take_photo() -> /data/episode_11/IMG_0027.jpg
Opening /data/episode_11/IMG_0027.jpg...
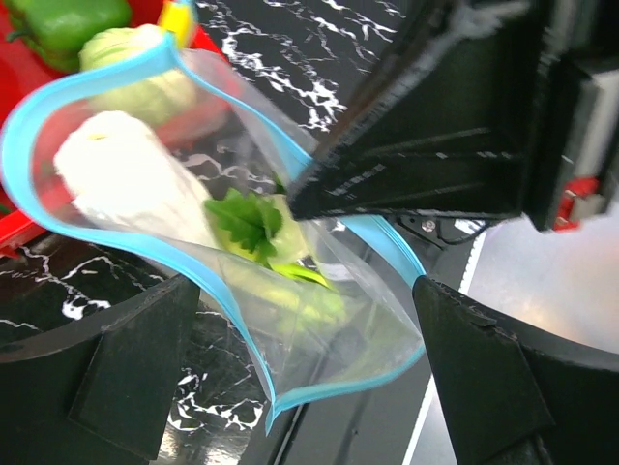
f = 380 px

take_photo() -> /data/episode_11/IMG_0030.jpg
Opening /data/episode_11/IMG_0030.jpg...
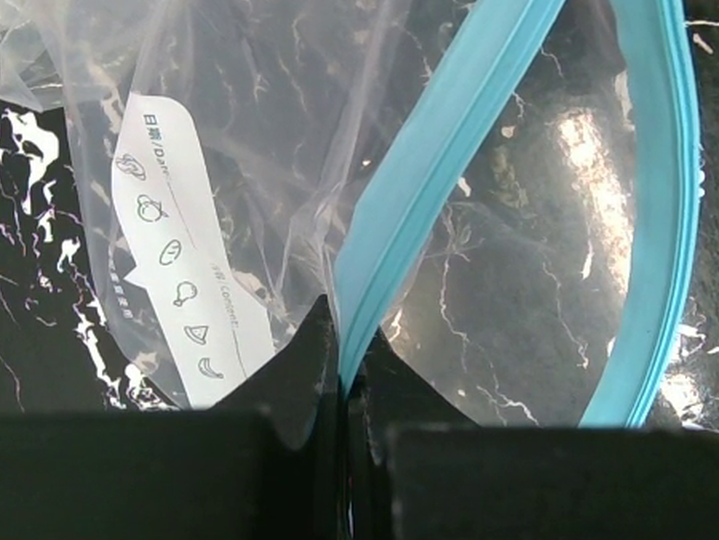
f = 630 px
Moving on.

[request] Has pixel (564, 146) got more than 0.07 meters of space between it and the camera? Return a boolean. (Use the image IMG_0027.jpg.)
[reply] True
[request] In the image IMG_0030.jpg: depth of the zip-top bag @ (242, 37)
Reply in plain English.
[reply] Measured from the camera, the zip-top bag @ (242, 37) is 0.294 meters away.
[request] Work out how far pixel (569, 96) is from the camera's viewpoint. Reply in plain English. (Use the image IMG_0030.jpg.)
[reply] The z-distance from the camera to pixel (569, 96) is 0.284 meters.
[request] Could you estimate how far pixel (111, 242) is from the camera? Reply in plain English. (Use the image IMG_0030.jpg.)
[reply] From where the picture was taken, pixel (111, 242) is about 0.337 meters away.
